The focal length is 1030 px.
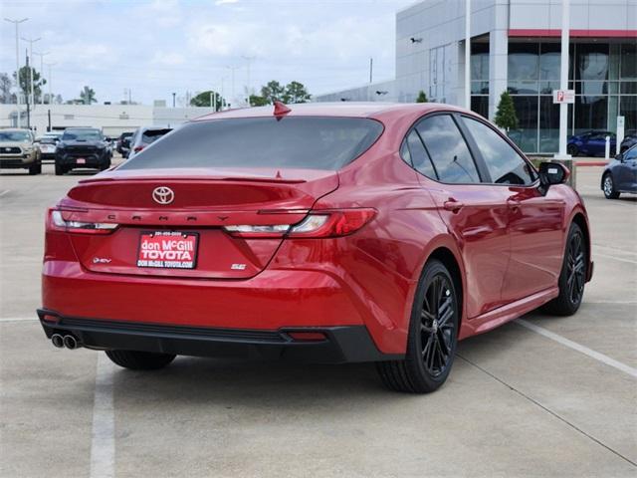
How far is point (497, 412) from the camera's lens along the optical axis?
17.4ft

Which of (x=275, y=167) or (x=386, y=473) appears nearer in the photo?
(x=386, y=473)

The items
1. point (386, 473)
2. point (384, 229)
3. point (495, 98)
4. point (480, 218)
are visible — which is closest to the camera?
point (386, 473)

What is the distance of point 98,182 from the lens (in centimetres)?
536

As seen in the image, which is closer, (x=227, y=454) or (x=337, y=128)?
(x=227, y=454)

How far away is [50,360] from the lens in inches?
261

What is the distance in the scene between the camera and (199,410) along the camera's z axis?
17.7 feet

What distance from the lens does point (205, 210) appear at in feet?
16.4

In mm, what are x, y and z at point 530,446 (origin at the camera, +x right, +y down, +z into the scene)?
(981, 958, 4734)

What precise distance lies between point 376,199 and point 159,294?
1183 mm

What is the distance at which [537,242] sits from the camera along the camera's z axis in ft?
23.6

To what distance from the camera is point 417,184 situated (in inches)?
223

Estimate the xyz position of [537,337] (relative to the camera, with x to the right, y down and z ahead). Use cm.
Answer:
(157, 70, 735)

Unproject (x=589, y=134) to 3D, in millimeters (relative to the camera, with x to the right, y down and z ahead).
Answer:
(14533, -5573, 54938)

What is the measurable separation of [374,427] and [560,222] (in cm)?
322

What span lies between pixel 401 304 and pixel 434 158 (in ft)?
3.88

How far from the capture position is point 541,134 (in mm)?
56750

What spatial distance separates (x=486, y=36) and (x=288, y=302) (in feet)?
178

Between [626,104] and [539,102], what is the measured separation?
5.23 m

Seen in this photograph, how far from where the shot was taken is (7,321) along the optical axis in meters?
8.00

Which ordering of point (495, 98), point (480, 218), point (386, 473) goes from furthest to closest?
point (495, 98)
point (480, 218)
point (386, 473)

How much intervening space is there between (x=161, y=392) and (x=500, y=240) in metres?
2.33

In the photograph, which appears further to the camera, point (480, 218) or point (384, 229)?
point (480, 218)
